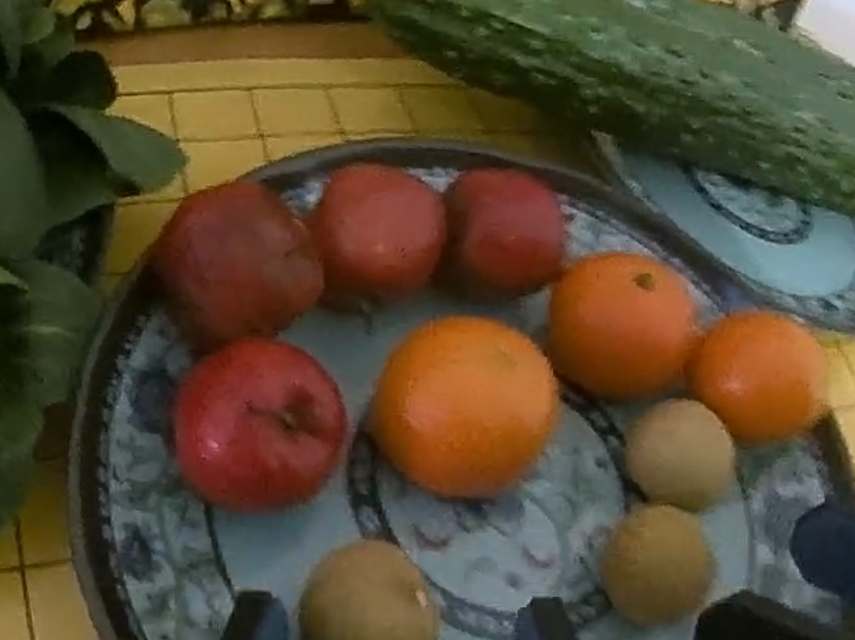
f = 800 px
**Question:** If pixels are streamed from the bottom row upward, does the cucumber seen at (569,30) arrive after the orange seen at (467,396)?
**Answer:** yes

**Question:** If the photo were flipped horizontally, which side would the cucumber be on, right or left?
**Answer:** left

**Question:** Suppose the wrist-camera picture is spun 180 degrees. Of the cucumber or the orange seen at (467,396), which ends up closer to the image's bottom?
**Answer:** the cucumber

